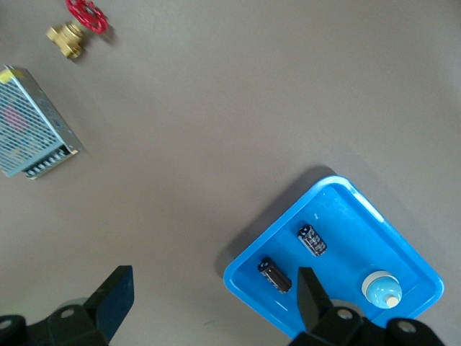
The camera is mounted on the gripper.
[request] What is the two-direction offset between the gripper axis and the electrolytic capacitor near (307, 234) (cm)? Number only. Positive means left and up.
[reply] (-13.0, -5.6)
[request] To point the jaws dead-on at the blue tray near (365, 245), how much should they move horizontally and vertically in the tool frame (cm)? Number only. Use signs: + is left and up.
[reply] (-24.5, -8.9)
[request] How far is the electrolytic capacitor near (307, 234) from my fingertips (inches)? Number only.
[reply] 12.3
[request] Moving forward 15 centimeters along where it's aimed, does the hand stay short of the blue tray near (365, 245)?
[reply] yes
